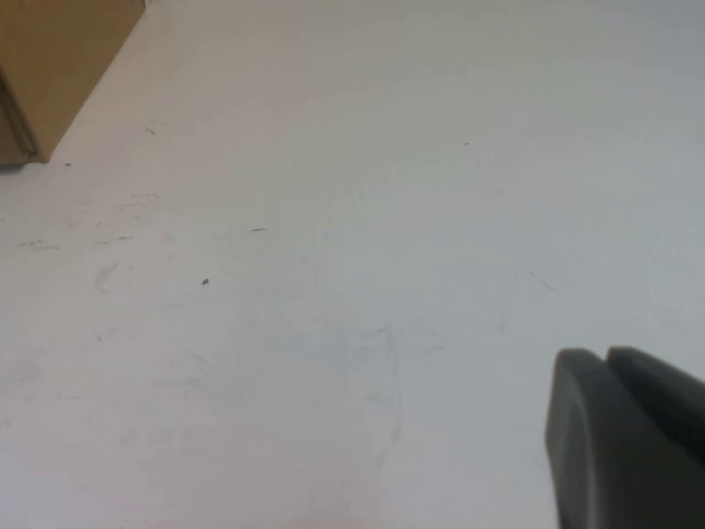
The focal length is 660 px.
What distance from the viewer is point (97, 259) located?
0.374m

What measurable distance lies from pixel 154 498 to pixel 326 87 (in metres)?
0.342

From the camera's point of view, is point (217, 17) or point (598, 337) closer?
point (598, 337)

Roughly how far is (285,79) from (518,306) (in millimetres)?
300

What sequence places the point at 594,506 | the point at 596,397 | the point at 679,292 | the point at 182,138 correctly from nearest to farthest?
the point at 594,506 → the point at 596,397 → the point at 679,292 → the point at 182,138

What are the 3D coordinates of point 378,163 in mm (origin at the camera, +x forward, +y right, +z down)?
(415, 22, -68)

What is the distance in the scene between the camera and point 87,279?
362 mm

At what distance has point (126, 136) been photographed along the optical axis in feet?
1.585

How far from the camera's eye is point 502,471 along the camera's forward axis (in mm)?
246

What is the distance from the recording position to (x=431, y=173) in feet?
1.311

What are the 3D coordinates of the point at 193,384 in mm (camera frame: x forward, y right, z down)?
(296, -67, 50)

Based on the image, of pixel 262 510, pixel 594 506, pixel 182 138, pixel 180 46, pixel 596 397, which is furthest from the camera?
pixel 180 46

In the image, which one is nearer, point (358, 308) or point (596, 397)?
point (596, 397)

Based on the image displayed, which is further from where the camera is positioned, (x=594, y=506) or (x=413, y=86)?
(x=413, y=86)

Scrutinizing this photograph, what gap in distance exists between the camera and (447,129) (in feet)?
1.429

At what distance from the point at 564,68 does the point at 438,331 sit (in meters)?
0.273

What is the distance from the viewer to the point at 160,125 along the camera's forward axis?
48.9 cm

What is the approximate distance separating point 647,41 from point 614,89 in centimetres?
8.2

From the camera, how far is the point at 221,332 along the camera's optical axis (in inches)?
12.53

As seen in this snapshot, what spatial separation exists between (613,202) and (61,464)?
0.969 ft

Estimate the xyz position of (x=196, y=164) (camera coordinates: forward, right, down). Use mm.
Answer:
(440, -97, -71)

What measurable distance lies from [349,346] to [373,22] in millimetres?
385

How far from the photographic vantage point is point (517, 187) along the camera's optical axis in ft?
1.238
